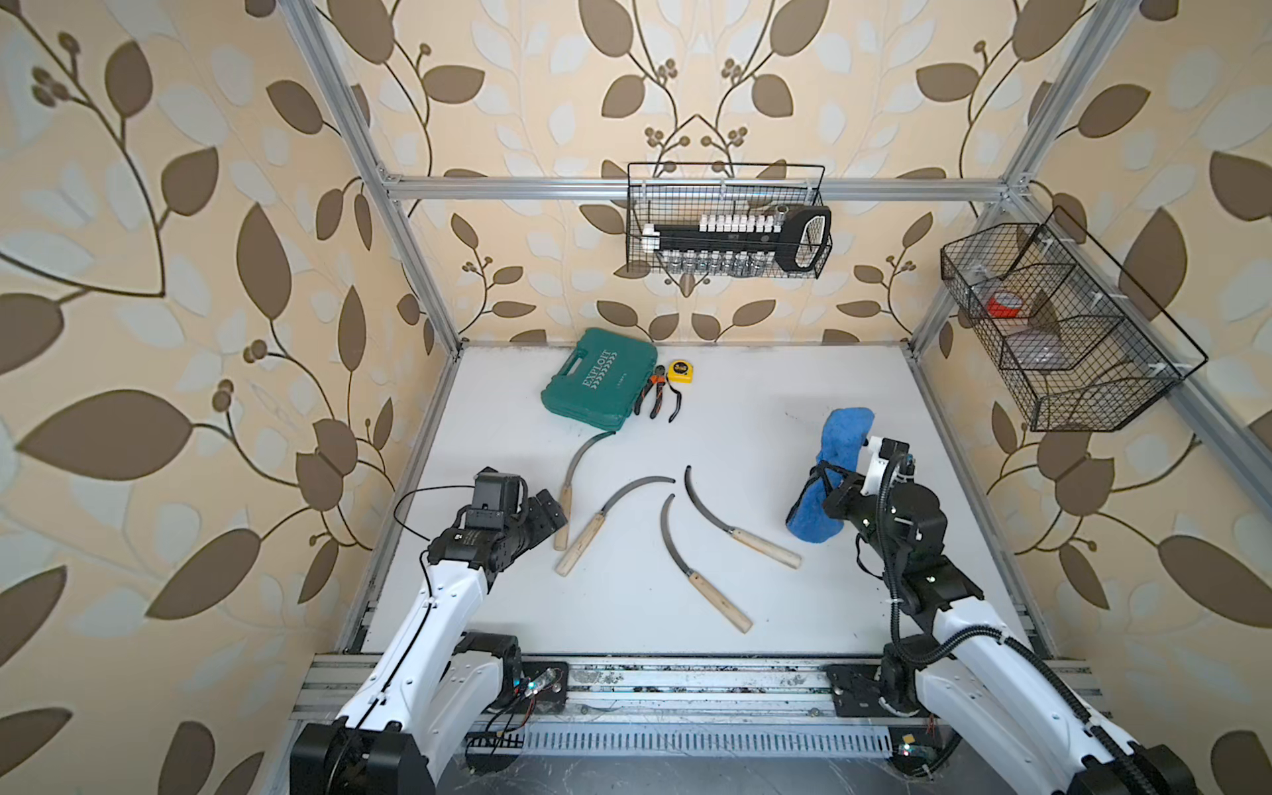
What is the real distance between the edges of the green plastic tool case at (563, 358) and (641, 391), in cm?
21.6
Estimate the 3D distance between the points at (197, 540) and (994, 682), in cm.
91.6
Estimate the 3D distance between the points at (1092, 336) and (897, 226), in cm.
41.3
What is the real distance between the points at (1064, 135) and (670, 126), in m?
0.670
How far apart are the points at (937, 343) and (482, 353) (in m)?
1.134
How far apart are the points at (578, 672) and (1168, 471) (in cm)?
89.2
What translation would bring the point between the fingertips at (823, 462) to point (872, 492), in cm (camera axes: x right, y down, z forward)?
4.1, 3.1, -9.6
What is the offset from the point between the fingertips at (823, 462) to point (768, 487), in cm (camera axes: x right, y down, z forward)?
-5.8, 7.0, 15.0
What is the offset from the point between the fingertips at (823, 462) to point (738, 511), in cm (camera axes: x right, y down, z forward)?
-12.2, 11.0, 11.8
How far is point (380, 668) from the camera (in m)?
0.453
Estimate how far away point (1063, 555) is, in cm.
83.1
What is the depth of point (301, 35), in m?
0.737
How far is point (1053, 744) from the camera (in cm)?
44.8
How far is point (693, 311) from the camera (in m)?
1.199
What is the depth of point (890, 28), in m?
0.755
